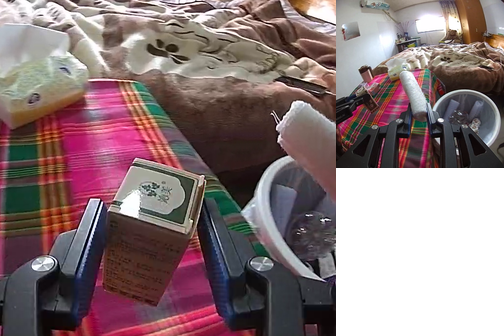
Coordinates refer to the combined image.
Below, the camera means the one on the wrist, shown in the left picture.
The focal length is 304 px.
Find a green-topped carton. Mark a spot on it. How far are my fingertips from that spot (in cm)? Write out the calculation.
Where the fingertips would meet: at (153, 208), depth: about 13.1 cm
Green-topped carton: at (152, 226), depth: about 9.6 cm
Ahead = object depth - fingertip depth = 9.6 - 13.1 = -3.5 cm
Right of the fingertips: about 0.0 cm
Down from the fingertips: about -0.3 cm
Total distance = sqrt(ahead^2 + right^2 + down^2) = sqrt((-3.5)^2 + 0.0^2 + (-0.3)^2) = 3.5 cm
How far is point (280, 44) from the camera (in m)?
1.20
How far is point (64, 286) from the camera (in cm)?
7.2
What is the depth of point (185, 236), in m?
0.09
